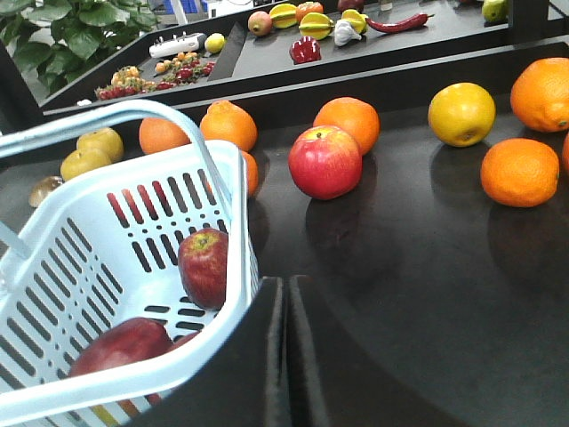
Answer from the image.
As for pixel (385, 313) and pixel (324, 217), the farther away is pixel (324, 217).
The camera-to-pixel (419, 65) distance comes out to 71.7 centimetres.
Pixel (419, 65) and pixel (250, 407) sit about 73.5 centimetres from each other.
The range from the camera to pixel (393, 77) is 72.7 centimetres.
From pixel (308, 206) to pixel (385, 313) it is 20.3 centimetres.
